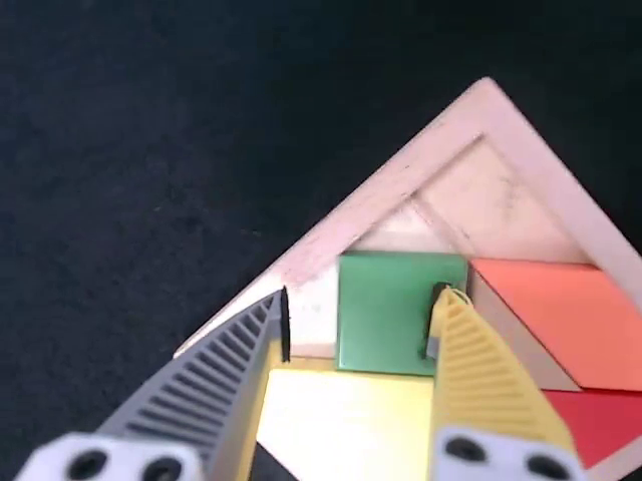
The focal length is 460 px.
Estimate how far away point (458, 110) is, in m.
0.11
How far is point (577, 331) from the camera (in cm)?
12.6
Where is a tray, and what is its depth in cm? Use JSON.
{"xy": [401, 170], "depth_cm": 11.8}
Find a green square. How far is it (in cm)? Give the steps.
Pixel: (391, 314)
Opposite edges: (397, 373), (403, 252)
Size in pixels = sqrt((403 - 397)**2 + (373 - 252)**2) = 121 px
True size ~ 3.6 cm
Distance = focal length * true size / size in pixels = 460 * 3.6 / 121 = 13.7 cm
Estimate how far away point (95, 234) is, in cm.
13.6
